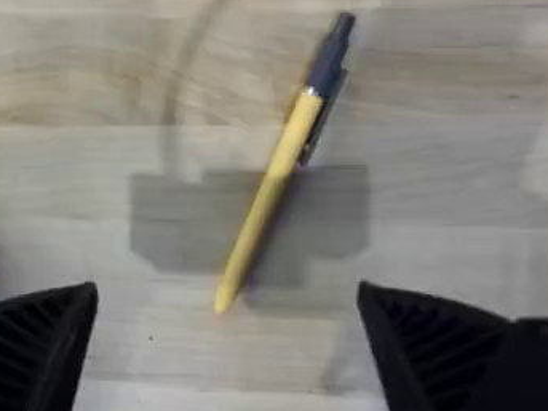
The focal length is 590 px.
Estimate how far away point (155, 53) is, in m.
0.260
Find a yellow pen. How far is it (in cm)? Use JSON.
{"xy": [325, 80], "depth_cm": 24.4}
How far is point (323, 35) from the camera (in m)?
0.246
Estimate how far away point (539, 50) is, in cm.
23.5
